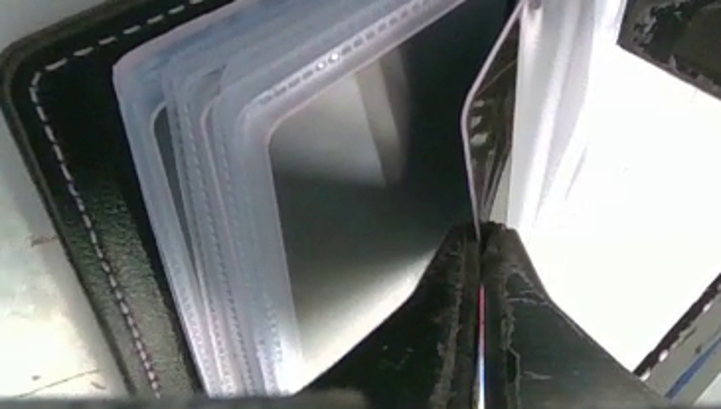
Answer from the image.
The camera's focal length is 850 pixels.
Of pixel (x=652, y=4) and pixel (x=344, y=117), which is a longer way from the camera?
pixel (x=652, y=4)
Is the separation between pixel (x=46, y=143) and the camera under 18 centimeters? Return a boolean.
true
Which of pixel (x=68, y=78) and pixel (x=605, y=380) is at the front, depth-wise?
pixel (x=605, y=380)
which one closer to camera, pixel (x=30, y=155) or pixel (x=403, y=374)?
pixel (x=403, y=374)
